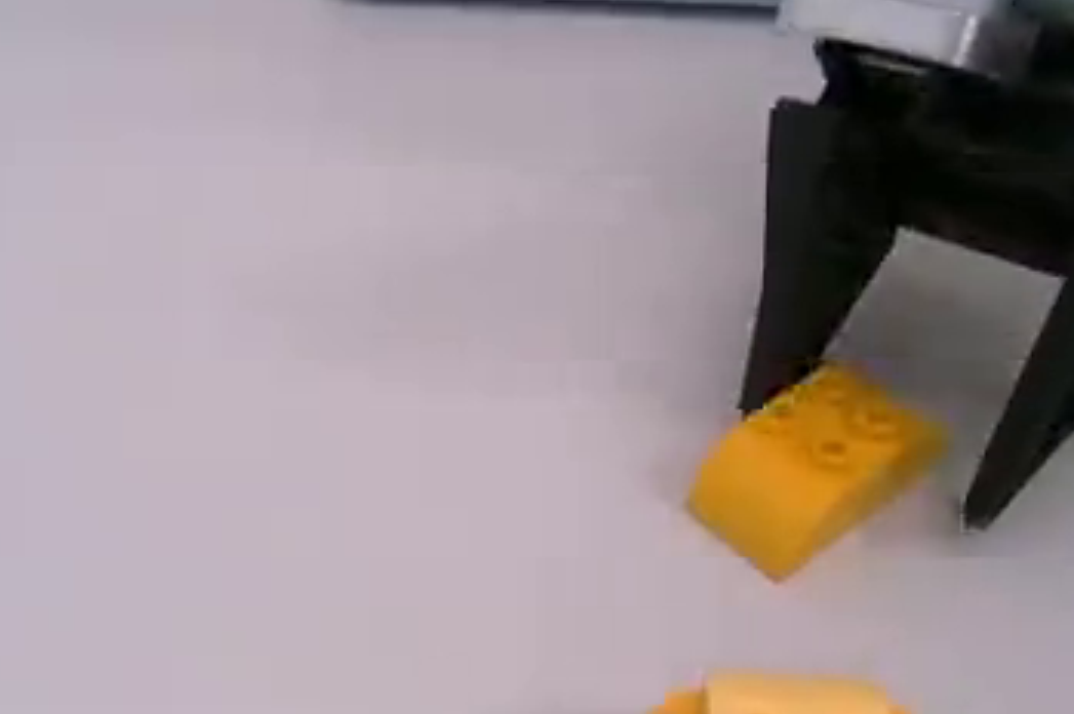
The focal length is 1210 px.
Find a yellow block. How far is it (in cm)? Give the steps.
Pixel: (813, 460)
Edge pixels: (718, 534), (893, 403)
Apparent span = √((893 − 718)² + (534 − 403)²) = 219 px
Actual span ≈ 5.3 cm
Distance = focal length × actual span / apparent span = 1210 × 5.3 / 219 = 29.3 cm
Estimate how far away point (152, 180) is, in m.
0.409
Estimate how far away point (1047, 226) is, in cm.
29.6
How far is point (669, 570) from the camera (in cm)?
28.7
